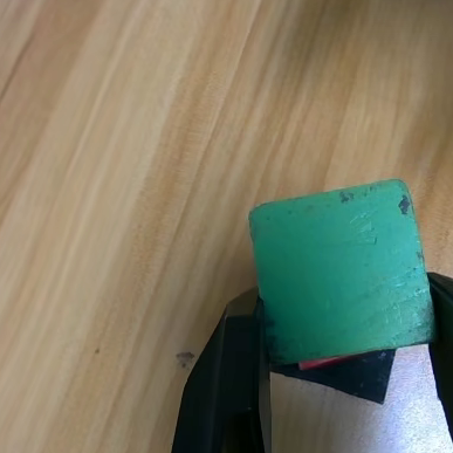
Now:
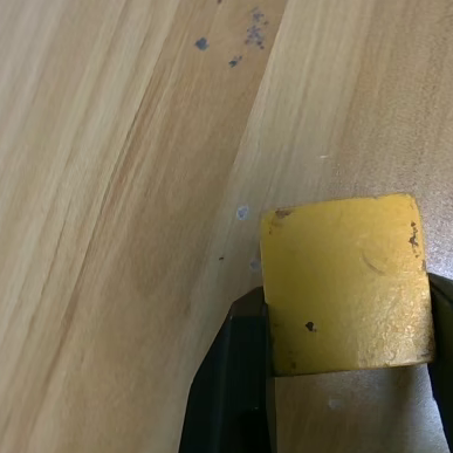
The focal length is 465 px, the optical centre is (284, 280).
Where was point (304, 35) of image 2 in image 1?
out of view
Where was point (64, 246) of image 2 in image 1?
out of view
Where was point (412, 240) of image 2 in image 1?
moved
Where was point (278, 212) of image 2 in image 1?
moved
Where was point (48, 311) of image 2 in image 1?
out of view
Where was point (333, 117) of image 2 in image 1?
out of view
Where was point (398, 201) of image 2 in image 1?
moved
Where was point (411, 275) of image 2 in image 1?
moved
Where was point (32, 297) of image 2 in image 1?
out of view
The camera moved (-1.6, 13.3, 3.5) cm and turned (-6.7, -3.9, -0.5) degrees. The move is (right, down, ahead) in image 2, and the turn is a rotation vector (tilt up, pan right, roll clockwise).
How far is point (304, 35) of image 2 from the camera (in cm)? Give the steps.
Match in image 1: out of view, so can't triangulate
Depth by eye ≈ 15.7 cm
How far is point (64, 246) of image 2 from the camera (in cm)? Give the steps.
Match in image 1: out of view, so can't triangulate
Depth by eye ≈ 15.7 cm
